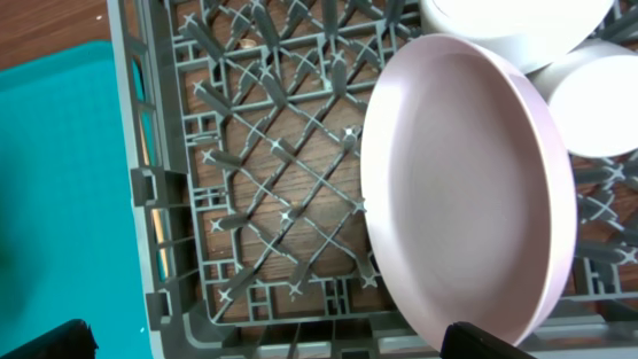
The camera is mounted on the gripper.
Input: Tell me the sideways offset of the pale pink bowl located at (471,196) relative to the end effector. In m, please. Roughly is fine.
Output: 0.12 meters right.
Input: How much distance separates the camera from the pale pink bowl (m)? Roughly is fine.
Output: 0.22 meters.
